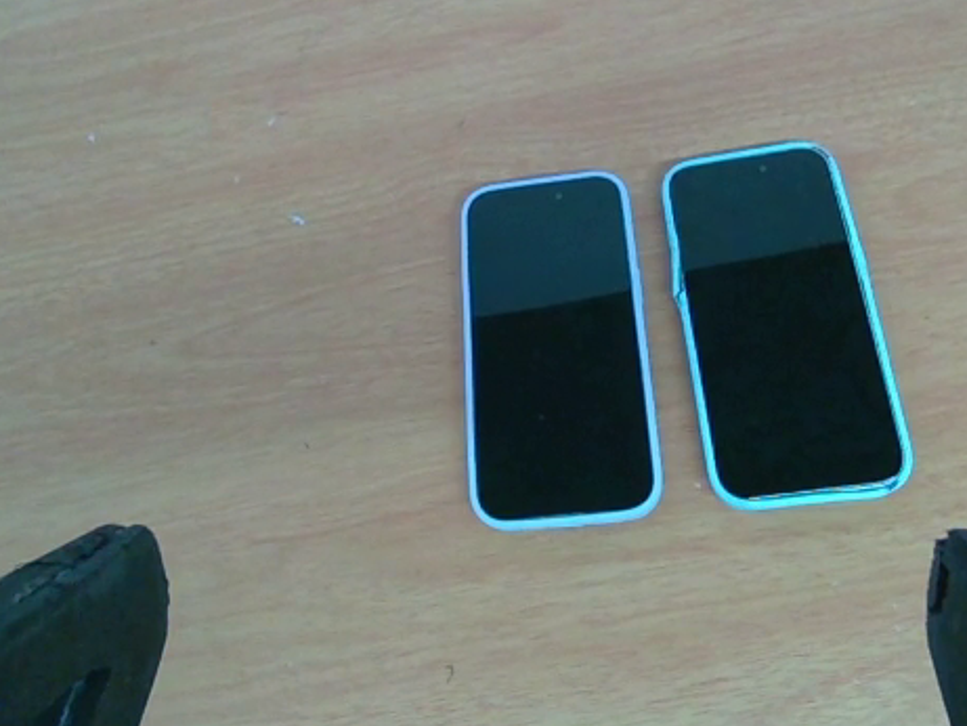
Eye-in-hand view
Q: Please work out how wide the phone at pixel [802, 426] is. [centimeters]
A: ~7.7 centimeters
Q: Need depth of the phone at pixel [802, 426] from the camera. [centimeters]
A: ~31.7 centimeters
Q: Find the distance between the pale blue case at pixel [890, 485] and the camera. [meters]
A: ~0.303 meters
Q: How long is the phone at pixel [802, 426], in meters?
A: ~0.152 meters
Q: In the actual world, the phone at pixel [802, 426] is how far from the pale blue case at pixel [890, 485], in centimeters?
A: ~3.7 centimeters
